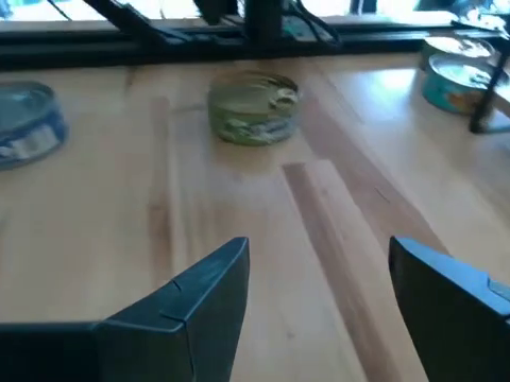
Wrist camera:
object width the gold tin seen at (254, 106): 3 in
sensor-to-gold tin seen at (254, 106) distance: 12 in
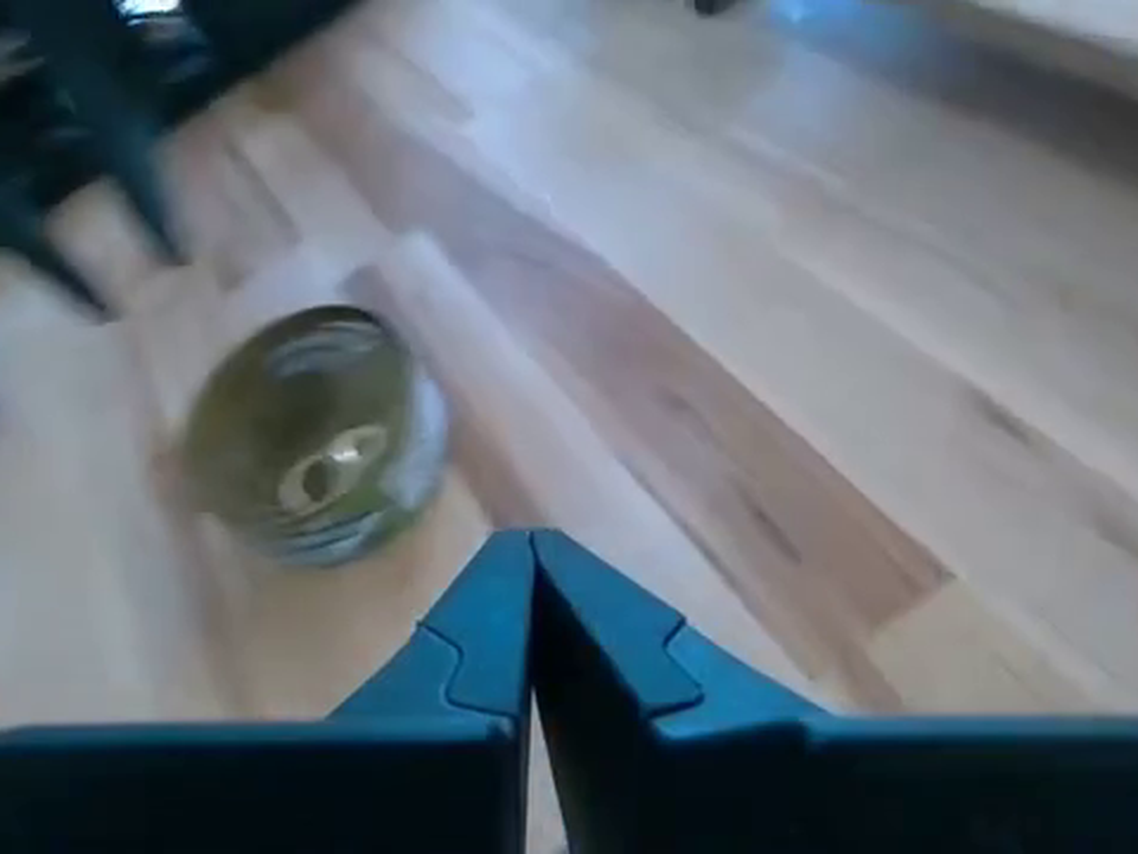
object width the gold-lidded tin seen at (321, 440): 3 in
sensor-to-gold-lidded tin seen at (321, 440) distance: 11 in
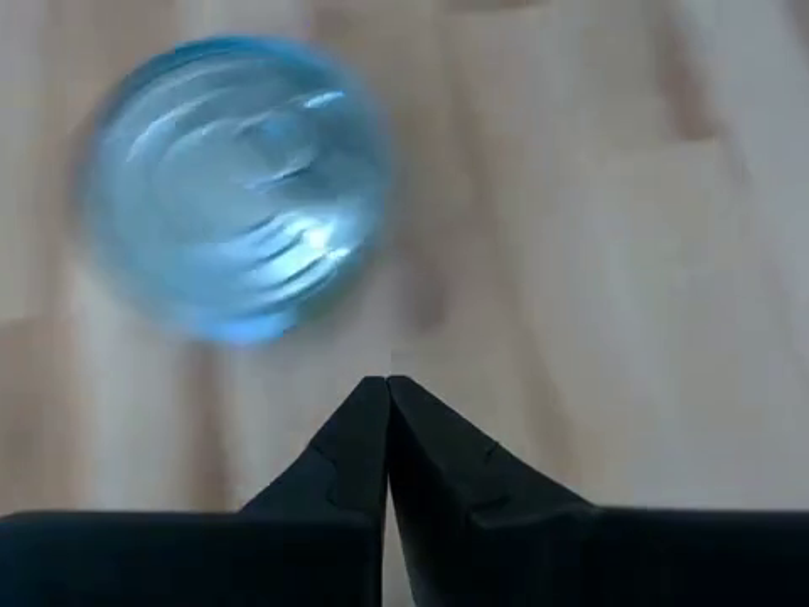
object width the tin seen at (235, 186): 4 in
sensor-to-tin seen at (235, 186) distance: 7 in
